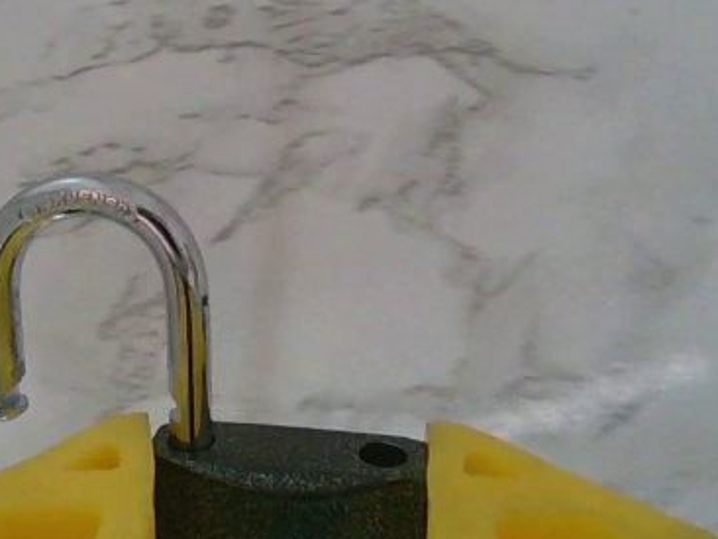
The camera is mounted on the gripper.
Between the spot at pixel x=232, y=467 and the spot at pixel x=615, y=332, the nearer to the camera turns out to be the spot at pixel x=232, y=467.
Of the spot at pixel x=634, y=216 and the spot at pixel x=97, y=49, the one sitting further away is the spot at pixel x=634, y=216.
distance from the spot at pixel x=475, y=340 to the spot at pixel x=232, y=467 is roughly 8.5 cm
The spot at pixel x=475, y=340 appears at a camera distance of 15.7 cm.
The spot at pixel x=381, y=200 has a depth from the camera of 14.8 cm.
